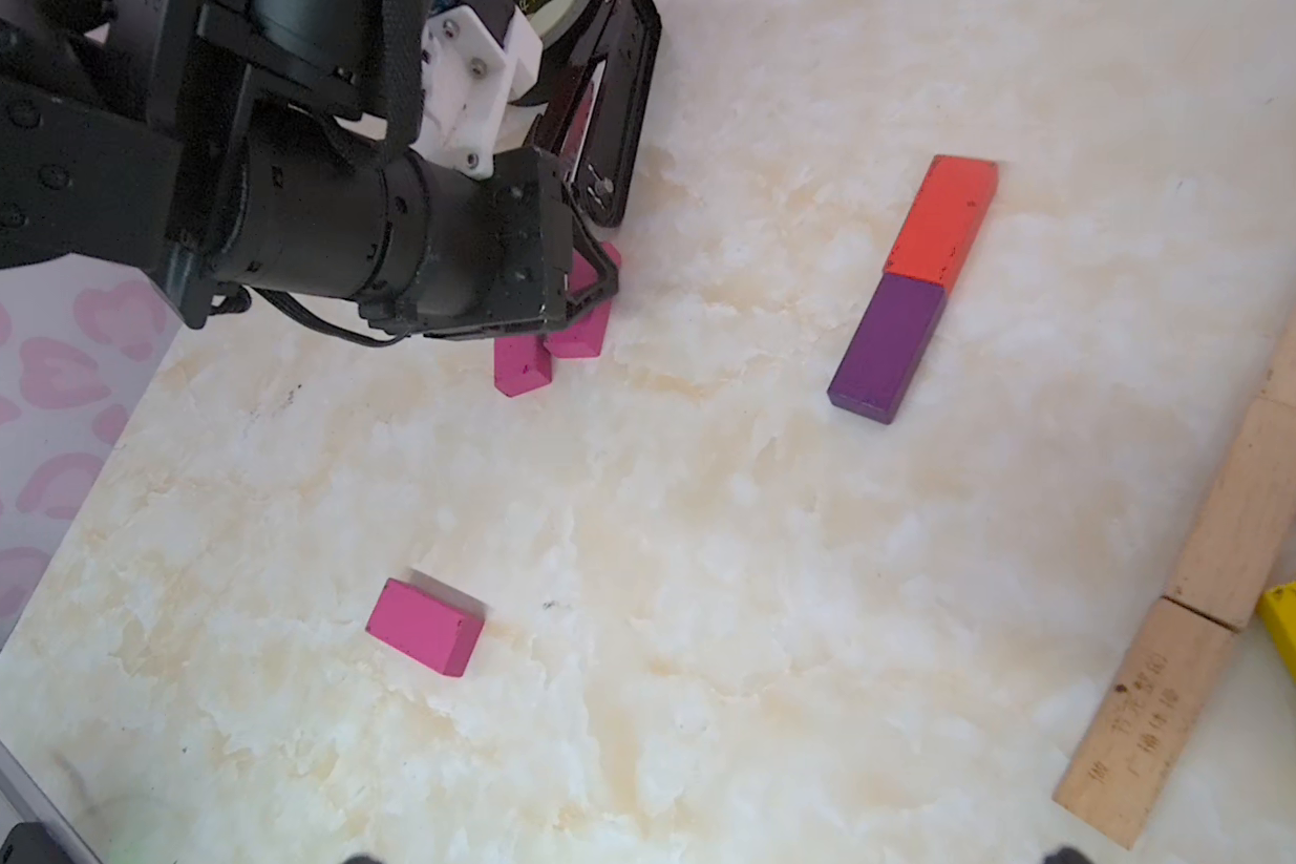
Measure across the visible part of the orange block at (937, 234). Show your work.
Physical size ≈ 6.0 cm
Endpoints: (917, 279), (972, 159)
Size in pixels = √((972 − 917)² + (279 − 159)²) = 132 px
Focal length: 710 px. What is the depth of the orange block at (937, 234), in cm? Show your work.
Distance = focal length × physical size / size in pixels = 710 × 6.0 / 132 = 32.3 cm
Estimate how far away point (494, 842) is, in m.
0.33
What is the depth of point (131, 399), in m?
0.62
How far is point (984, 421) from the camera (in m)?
0.30
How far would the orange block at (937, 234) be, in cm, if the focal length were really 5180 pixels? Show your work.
Distance = focal length × physical size / size in pixels = 5180 × 6.0 / 132 = 235.5 cm
